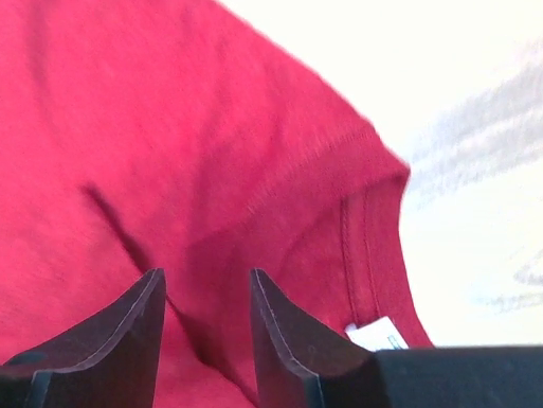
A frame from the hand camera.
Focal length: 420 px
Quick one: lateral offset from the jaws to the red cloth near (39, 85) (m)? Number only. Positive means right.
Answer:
-0.068
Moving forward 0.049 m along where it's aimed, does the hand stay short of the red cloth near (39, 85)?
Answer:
Yep
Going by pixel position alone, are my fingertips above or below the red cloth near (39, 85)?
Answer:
Below
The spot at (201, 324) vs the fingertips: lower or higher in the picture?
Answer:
Lower
